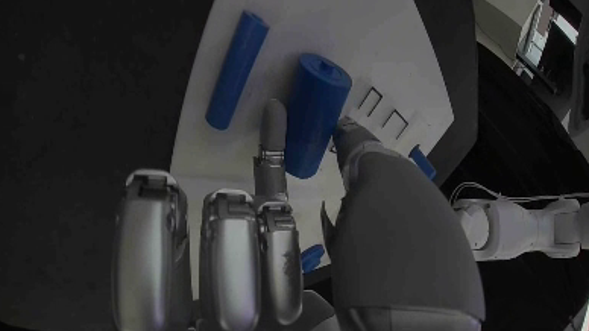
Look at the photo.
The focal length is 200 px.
To fit around the short blue plastic cylinder at <314, 114>, the fingers should spread 2.9 centimetres.
Judging by eye, the short blue plastic cylinder at <314, 114> is 11.1 centimetres from the camera.
